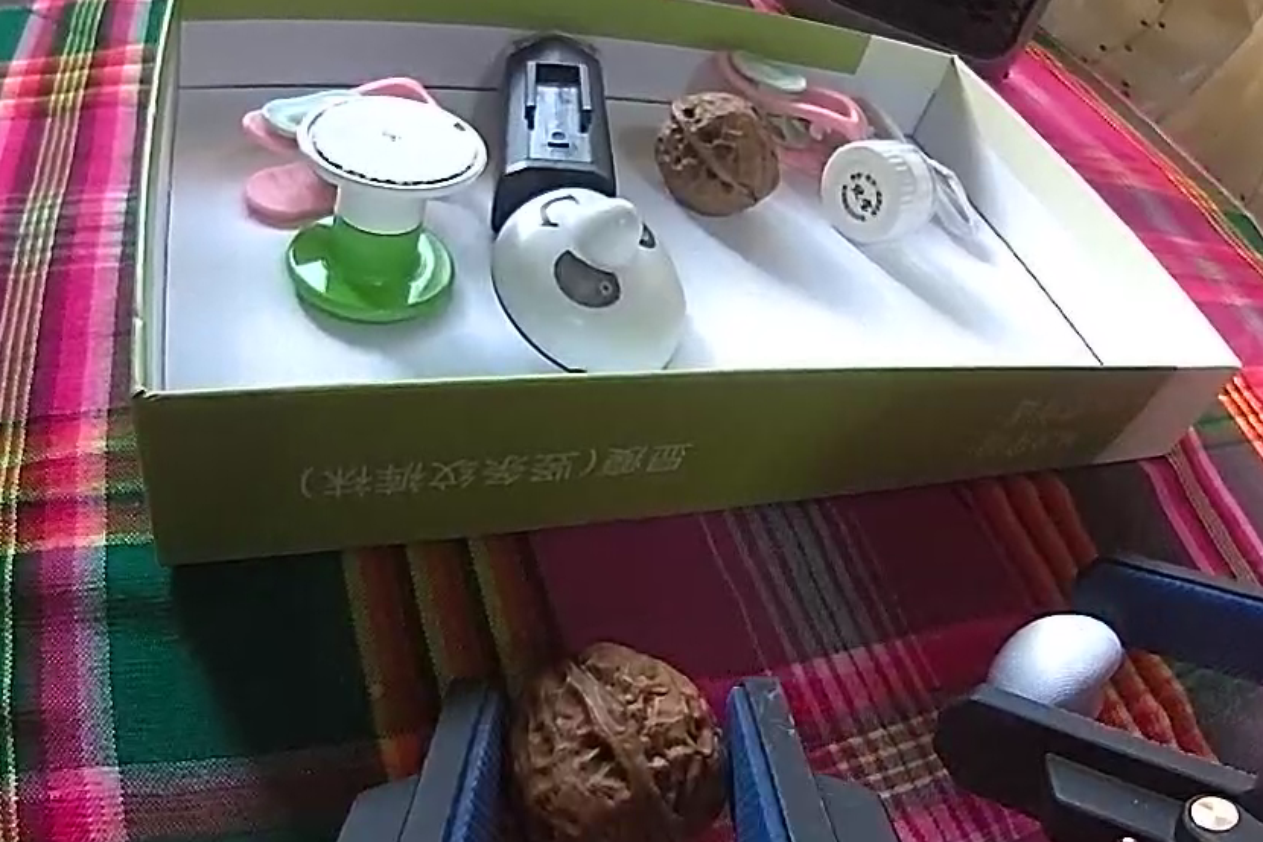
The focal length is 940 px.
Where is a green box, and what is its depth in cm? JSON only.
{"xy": [614, 471], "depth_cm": 14.3}
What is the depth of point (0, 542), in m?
0.12
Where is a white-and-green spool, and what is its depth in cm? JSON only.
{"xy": [385, 197], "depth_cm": 14.7}
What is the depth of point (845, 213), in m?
0.24
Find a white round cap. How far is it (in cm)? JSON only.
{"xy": [865, 184], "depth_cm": 22.9}
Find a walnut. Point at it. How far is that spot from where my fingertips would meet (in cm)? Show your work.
Where the fingertips would meet: at (609, 714), depth ≈ 13.1 cm
Walnut: at (614, 755), depth ≈ 10.8 cm
Forward = object depth − fingertip depth = 10.8 − 13.1 = -2.3 cm
Right of the fingertips ≈ 0.1 cm
Down from the fingertips ≈ -0.1 cm
Total distance = √(forward² + right² + down²) = √((-2.3)² + 0.1² + (-0.1)²) = 2.3 cm
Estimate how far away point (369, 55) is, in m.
0.22
